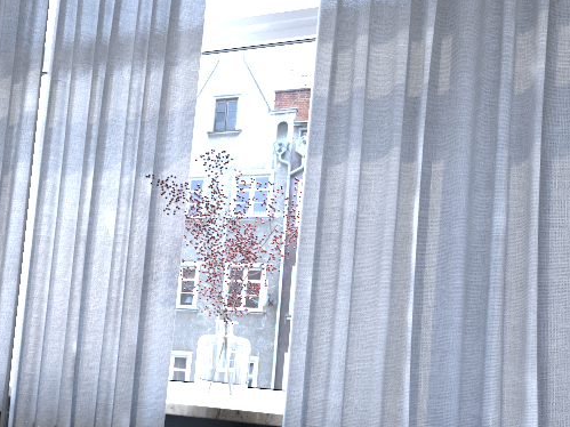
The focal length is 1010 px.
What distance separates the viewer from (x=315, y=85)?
314 centimetres

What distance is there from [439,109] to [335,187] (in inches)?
14.5

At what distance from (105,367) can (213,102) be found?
111cm

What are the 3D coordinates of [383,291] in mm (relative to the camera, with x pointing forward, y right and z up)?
(2906, 279, -224)

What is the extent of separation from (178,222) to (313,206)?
0.51 metres

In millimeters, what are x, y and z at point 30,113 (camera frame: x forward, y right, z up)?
(3765, -952, 374)

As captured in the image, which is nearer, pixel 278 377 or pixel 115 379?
pixel 115 379

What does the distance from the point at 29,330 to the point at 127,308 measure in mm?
438

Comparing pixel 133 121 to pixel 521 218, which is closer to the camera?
pixel 521 218

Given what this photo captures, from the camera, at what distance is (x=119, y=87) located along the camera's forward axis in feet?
11.5

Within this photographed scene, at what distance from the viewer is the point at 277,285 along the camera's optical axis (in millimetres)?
3520

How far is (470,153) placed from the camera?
2859 mm

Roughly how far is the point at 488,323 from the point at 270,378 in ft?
3.26

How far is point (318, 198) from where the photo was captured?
3057 millimetres

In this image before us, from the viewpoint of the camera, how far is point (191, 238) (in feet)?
12.3

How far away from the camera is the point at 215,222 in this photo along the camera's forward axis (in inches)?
131

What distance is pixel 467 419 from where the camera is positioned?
2645 millimetres

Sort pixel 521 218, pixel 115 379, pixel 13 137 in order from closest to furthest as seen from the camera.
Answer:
1. pixel 521 218
2. pixel 115 379
3. pixel 13 137

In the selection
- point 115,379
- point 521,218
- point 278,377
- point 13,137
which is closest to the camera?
point 521,218

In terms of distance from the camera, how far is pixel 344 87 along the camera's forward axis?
10.0ft

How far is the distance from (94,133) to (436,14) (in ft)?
4.10

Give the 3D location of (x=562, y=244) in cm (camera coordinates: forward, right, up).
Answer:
(263, 70, -8)

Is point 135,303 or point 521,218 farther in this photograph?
point 135,303
